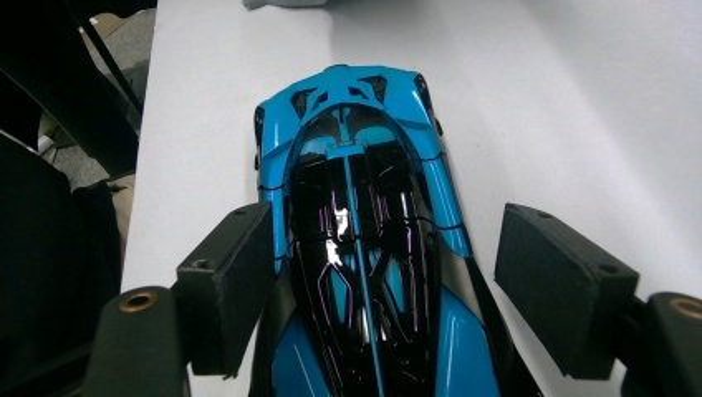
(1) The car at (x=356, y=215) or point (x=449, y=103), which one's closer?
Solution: car at (x=356, y=215)
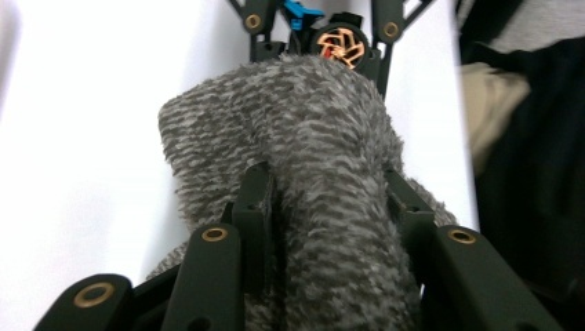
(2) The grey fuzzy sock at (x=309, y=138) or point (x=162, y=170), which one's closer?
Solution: grey fuzzy sock at (x=309, y=138)
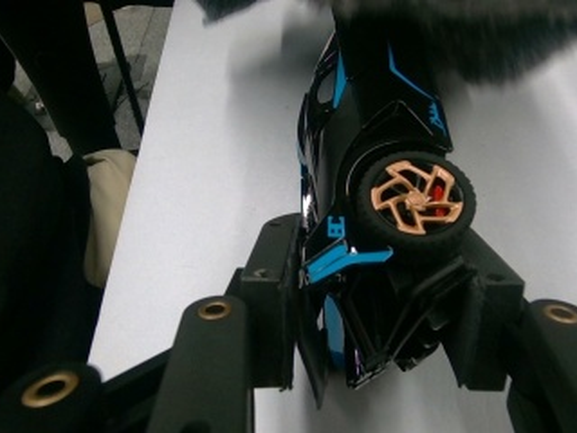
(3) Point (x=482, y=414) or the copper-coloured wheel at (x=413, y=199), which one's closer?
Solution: copper-coloured wheel at (x=413, y=199)
